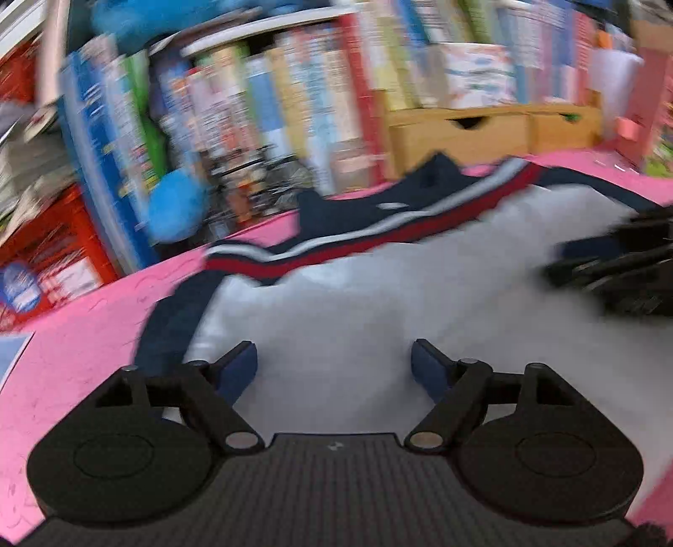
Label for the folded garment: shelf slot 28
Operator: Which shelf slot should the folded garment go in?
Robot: Slot 28
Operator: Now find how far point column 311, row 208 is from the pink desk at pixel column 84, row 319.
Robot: ~27.9 centimetres
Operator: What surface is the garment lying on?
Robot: A pink tabletop
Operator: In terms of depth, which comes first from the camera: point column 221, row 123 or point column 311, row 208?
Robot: Point column 311, row 208 sits closer.
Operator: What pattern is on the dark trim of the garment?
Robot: Stripes
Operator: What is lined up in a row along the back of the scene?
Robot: Books
